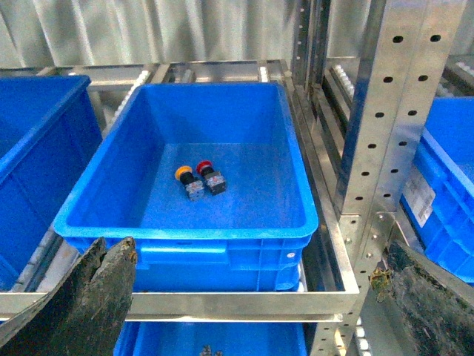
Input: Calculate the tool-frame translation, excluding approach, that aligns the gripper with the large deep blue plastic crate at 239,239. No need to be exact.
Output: left by 1cm; down by 16cm
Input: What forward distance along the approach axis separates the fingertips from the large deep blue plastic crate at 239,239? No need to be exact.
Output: 19cm
